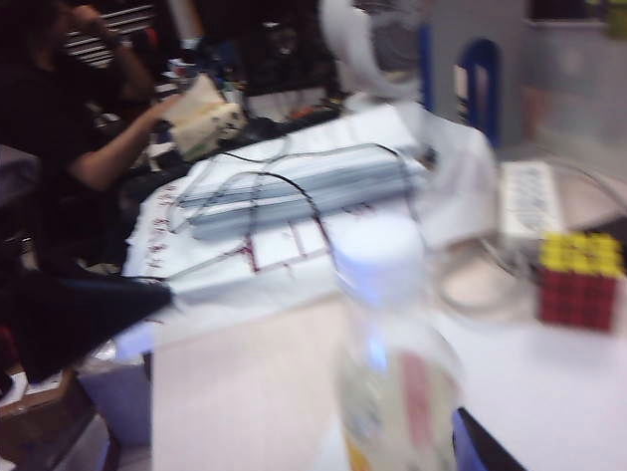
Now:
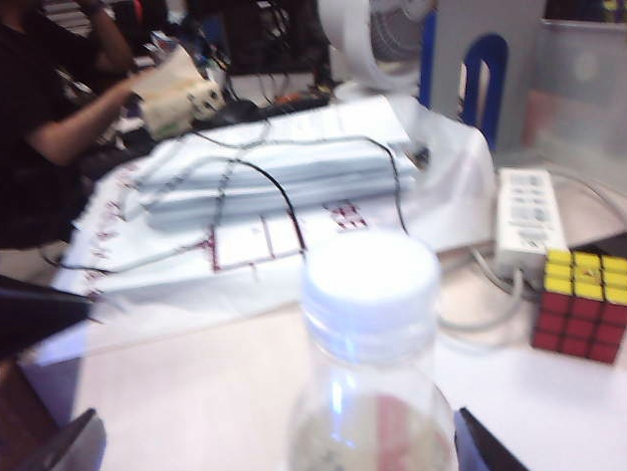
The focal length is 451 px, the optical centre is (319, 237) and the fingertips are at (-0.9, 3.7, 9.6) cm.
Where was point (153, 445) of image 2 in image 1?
[221, 419]
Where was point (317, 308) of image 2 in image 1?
[349, 271]
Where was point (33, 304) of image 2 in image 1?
[126, 293]
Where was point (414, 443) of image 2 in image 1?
[427, 374]
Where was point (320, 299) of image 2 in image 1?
[350, 265]
